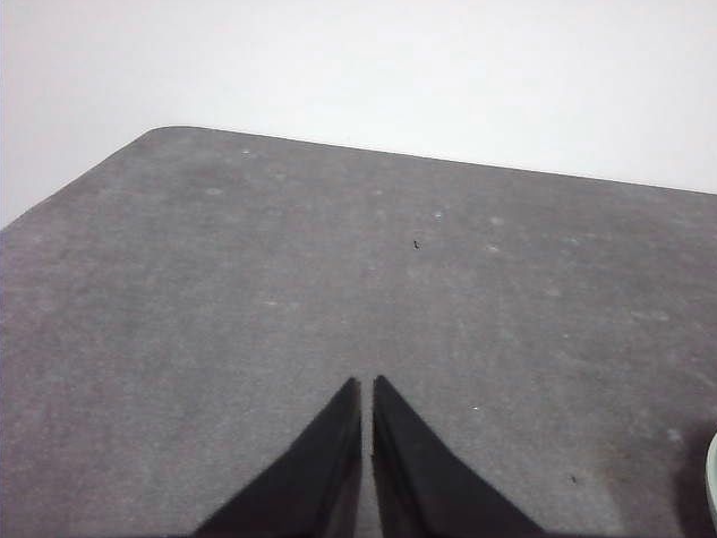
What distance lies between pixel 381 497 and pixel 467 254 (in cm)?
39.1

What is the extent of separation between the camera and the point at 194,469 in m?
0.249

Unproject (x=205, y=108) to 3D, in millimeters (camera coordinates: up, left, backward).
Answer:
(218, 207, -702)

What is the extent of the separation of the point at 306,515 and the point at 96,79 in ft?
2.496

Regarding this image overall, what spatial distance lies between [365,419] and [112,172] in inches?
16.15

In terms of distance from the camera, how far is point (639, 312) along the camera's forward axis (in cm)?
42.4

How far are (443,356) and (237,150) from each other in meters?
0.431

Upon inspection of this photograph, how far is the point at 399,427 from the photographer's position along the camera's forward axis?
0.094 m

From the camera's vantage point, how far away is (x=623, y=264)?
1.637 feet

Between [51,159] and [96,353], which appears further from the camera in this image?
[51,159]

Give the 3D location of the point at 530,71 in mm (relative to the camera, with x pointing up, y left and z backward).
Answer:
(254, -221, -660)

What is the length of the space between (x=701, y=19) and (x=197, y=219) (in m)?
0.640

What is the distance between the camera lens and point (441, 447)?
88 mm

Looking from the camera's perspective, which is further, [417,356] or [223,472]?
[417,356]

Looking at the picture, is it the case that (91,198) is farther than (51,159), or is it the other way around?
(51,159)

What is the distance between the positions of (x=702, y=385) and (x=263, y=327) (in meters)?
0.302

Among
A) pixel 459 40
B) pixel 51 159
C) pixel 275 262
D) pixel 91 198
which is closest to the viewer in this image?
pixel 275 262

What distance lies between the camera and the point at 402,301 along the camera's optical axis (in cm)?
39.8

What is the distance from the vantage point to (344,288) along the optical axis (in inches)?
15.95

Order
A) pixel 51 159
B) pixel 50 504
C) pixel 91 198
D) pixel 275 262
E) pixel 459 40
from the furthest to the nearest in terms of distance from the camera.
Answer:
pixel 51 159 → pixel 459 40 → pixel 91 198 → pixel 275 262 → pixel 50 504

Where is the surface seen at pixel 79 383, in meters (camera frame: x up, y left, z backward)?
(-0.063, 0.154, -0.288)

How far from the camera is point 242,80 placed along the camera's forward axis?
68.2 centimetres

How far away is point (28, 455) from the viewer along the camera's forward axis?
0.805ft
